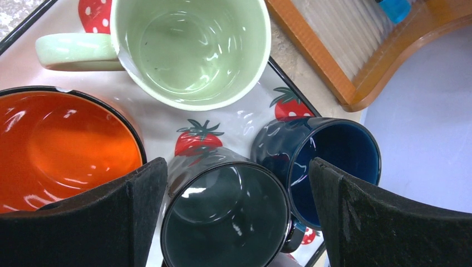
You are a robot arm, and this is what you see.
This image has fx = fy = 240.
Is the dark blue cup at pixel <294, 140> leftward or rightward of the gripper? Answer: right
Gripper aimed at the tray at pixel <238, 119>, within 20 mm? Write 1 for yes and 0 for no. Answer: 0
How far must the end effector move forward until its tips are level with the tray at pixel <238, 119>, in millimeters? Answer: 82 mm
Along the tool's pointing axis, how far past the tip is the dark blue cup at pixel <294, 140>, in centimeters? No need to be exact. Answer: 3 cm
